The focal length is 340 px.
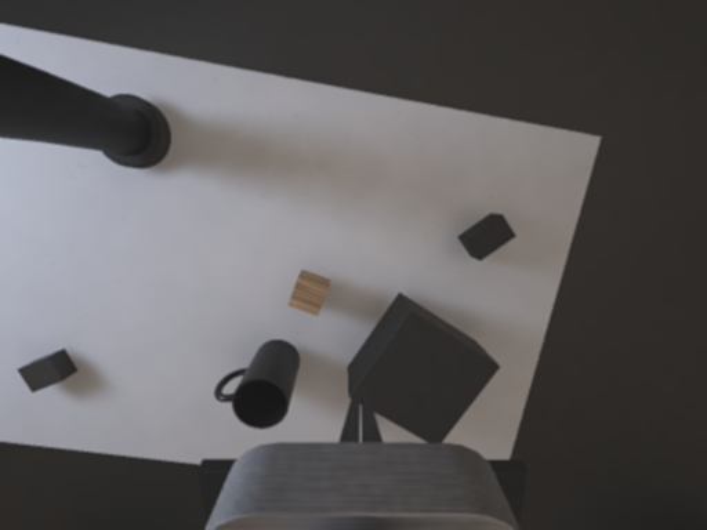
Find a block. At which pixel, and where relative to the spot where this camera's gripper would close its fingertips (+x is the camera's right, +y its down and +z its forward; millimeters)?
[310,293], offset (-62, -32, 282)

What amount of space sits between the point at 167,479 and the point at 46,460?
18.73 inches

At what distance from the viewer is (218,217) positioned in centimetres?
47.6

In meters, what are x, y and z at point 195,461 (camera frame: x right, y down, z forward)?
(-0.254, 0.316, 0.548)

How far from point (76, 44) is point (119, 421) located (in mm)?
531

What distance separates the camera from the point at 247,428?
1.772 ft

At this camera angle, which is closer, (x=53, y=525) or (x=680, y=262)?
(x=680, y=262)

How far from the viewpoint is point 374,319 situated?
51.3 cm

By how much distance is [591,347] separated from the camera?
1.342 metres

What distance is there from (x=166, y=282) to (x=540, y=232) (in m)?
0.546

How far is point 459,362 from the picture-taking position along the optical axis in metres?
0.438

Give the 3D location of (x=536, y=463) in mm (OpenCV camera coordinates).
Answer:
(769, 833, 1435)

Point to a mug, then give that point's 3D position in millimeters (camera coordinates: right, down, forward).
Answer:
[261, 395], at (-128, 182, 476)

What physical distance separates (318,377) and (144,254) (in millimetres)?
310

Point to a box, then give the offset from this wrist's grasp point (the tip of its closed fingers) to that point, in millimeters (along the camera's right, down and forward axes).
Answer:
[420, 370], offset (82, 66, 264)

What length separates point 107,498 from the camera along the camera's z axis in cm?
140.0

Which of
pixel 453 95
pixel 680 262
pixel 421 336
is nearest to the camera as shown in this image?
pixel 421 336

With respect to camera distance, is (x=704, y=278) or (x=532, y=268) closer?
(x=532, y=268)

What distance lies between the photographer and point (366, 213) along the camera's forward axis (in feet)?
1.582

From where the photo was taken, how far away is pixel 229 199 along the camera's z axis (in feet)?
1.550
